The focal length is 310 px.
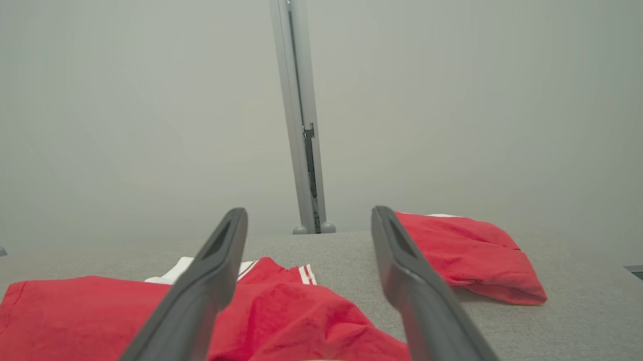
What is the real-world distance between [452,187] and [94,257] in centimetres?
75.2

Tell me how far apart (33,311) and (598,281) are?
61.3cm

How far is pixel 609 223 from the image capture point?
77.3cm

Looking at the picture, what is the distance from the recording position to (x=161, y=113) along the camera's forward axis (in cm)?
72.8

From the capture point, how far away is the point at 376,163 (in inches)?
30.12

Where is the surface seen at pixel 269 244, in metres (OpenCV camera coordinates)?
(-0.080, 0.100, 0.487)

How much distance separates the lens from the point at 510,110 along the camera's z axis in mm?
698

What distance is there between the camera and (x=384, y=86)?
2.298 ft

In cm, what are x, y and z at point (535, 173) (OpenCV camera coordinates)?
(49.8, -1.7, 74.4)

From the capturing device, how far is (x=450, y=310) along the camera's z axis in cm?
7.1

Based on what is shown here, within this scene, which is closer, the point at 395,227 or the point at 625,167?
the point at 395,227

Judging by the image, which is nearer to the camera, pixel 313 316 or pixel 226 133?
pixel 313 316

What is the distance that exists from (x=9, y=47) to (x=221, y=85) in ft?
1.75

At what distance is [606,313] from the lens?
0.30 metres

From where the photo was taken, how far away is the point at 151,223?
0.83 metres

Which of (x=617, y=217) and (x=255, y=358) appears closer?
(x=255, y=358)

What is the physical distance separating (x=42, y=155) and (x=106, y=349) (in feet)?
2.59

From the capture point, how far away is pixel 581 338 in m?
0.28

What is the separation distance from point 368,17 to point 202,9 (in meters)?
0.36

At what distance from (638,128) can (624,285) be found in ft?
1.81

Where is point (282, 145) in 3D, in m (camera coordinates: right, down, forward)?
(-0.095, -0.084, 0.749)

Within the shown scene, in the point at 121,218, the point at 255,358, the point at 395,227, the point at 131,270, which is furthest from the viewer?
the point at 121,218

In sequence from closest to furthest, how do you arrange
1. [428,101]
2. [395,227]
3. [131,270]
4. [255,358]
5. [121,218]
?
[395,227]
[255,358]
[131,270]
[428,101]
[121,218]
